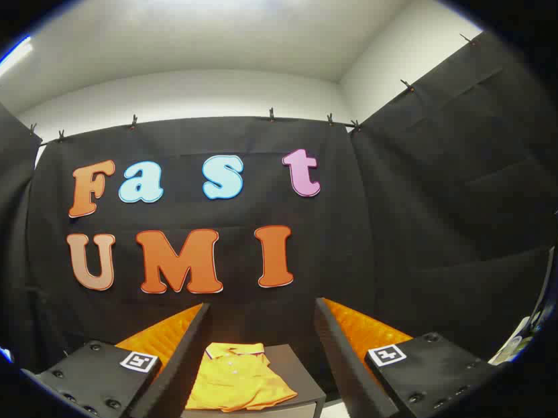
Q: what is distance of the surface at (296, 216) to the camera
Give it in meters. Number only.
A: 1.050
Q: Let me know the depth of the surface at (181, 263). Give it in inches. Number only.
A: 33.7
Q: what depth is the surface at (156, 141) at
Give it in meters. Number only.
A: 0.978
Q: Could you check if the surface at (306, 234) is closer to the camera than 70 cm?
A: nope
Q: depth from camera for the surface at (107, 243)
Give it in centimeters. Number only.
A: 77.3
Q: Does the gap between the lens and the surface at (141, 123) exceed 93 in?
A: nope
